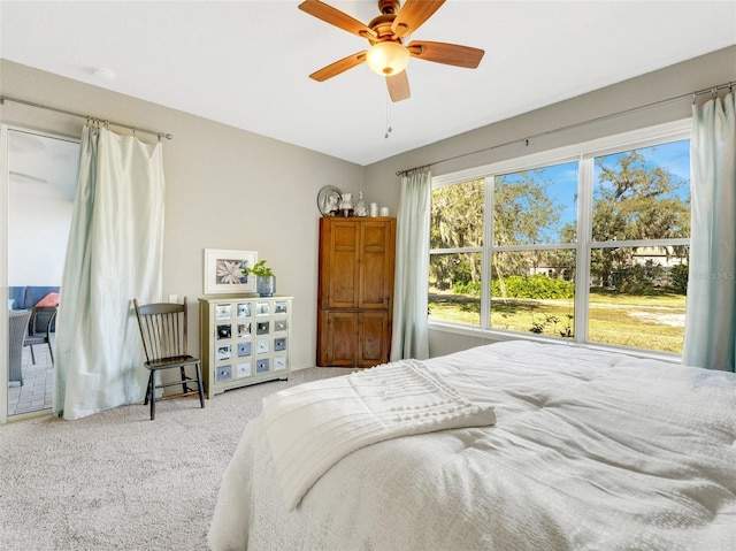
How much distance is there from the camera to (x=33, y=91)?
8.70ft

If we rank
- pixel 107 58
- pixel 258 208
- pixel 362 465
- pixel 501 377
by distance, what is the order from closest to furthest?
pixel 362 465 < pixel 501 377 < pixel 107 58 < pixel 258 208

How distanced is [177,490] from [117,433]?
99cm

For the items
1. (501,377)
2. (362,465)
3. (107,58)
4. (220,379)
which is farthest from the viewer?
(220,379)

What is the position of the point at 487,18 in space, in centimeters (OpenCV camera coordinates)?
(69, -150, 206)

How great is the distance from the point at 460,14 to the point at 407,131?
67.6 inches

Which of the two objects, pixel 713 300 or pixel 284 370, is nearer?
pixel 713 300

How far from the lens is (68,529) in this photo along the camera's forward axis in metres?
1.59

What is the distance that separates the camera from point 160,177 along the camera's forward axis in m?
3.14

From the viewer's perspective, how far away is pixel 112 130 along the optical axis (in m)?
2.98

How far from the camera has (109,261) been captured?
2.88m

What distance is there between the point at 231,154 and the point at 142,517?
3163 mm

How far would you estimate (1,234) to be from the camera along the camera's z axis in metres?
2.62

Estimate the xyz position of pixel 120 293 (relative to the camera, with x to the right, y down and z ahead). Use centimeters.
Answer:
(-208, 15, 295)

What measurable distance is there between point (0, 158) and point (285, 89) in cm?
217

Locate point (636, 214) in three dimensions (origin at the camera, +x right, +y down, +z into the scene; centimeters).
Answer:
(212, -48, 278)

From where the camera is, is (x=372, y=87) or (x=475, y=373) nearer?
(x=475, y=373)

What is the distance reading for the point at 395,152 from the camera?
14.4 feet

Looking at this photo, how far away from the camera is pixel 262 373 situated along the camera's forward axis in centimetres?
361

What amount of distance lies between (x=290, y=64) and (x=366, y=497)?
2.73m

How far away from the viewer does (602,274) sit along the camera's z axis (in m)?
2.94

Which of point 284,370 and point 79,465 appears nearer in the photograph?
point 79,465

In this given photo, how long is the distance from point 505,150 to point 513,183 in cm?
34
